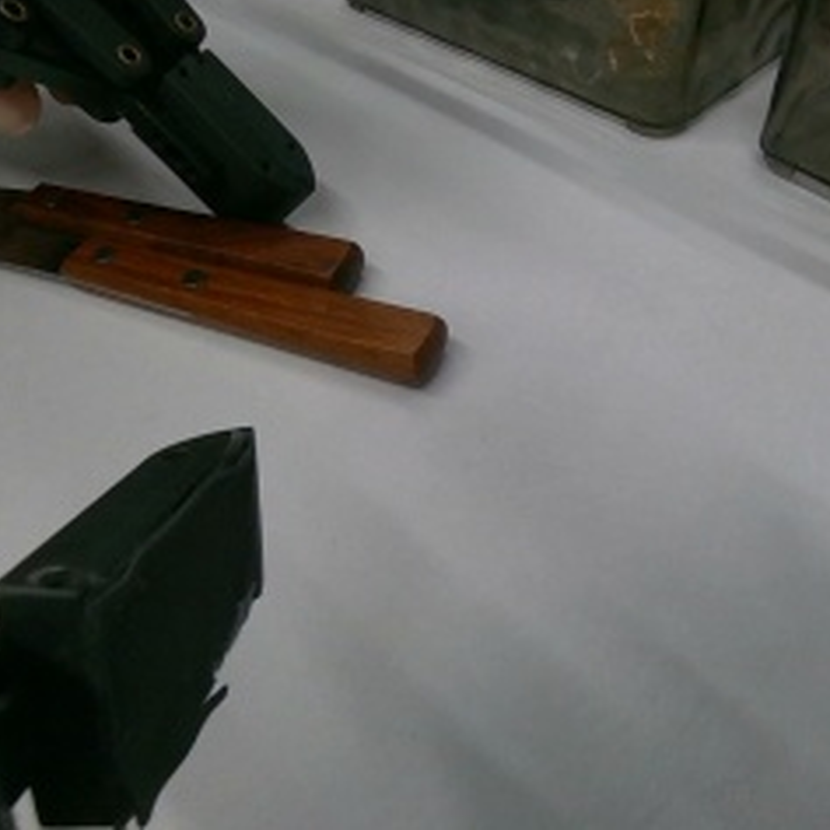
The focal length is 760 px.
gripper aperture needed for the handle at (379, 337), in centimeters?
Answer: 1.4cm.
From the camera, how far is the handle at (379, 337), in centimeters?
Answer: 16.3cm.
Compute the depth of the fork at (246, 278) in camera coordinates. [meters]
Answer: 0.178m.
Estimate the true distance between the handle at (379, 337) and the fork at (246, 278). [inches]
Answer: 1.6in.
